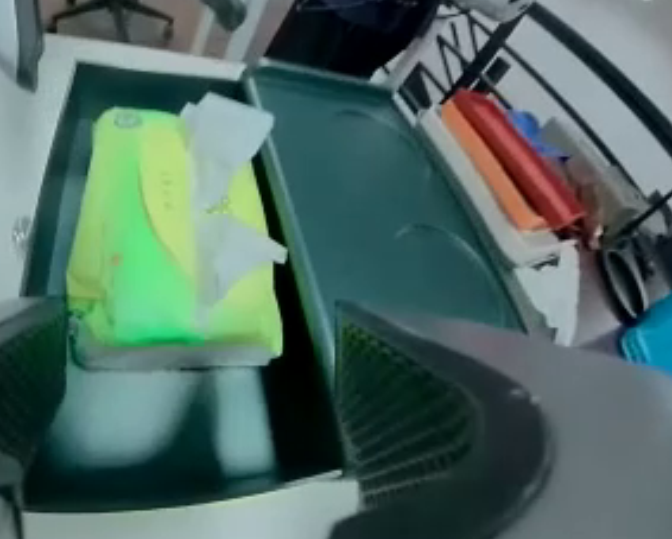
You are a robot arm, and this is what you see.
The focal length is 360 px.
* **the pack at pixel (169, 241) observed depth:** 5.6 in
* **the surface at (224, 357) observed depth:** 6.6 in
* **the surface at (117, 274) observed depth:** 5.0 in
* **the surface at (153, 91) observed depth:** 8.1 in
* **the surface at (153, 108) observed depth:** 8.6 in
